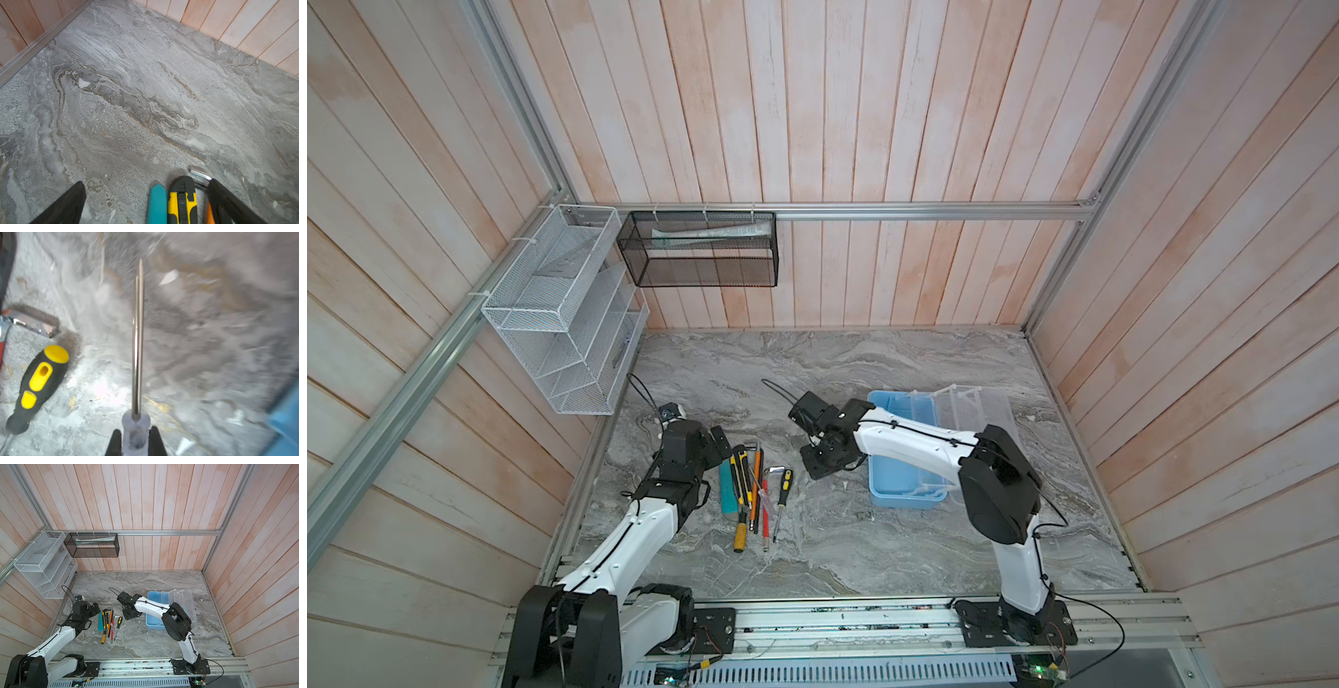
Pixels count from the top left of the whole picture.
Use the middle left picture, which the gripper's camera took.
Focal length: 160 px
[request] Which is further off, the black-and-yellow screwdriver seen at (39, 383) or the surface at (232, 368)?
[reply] The surface at (232, 368) is further.
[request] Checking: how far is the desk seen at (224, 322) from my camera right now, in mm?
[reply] Around 129 millimetres.
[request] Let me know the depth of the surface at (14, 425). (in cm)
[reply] It's about 12.5 centimetres away.
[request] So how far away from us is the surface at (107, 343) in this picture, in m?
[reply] Its depth is about 0.129 metres.
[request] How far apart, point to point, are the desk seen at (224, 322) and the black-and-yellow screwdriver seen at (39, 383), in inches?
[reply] About 5.6 inches apart.
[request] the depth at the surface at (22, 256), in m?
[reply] Roughly 0.115 metres.
